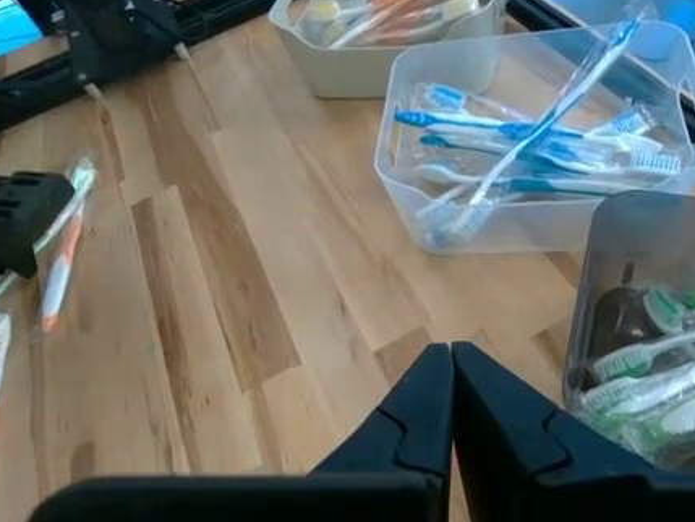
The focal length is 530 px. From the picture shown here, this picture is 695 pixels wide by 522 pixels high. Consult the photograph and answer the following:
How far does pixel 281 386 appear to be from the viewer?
1.133 ft

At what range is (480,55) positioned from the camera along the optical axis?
0.389 metres

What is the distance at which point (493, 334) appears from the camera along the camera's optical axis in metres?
0.324

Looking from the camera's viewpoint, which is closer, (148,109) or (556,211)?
(556,211)

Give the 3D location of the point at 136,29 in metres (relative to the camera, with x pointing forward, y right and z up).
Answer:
(0.610, -0.229, 0.254)

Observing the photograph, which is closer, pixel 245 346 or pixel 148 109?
pixel 245 346

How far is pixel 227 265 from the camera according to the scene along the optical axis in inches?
16.56

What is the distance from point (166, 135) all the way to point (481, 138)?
325 millimetres

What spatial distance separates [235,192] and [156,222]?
0.072 meters

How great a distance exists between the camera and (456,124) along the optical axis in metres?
0.374

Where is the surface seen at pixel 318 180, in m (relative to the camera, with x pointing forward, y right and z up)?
(0.449, -0.023, 0.067)

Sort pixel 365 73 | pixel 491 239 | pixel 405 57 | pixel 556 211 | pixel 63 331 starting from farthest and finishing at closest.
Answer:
1. pixel 365 73
2. pixel 63 331
3. pixel 405 57
4. pixel 491 239
5. pixel 556 211

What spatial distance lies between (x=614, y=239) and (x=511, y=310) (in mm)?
78

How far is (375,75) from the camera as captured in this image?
1.524 feet

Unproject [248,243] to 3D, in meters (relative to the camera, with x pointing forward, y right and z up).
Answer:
(0.428, -0.076, 0.013)

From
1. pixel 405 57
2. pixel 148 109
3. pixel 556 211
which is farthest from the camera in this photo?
pixel 148 109

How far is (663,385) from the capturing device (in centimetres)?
22.7

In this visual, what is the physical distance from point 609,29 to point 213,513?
1.318 ft

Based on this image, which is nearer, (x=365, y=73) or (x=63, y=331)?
(x=63, y=331)

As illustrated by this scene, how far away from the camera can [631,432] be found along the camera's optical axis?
0.749 ft

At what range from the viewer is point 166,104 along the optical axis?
577 millimetres

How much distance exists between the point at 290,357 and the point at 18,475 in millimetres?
190

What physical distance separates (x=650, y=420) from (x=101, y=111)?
1.968 feet
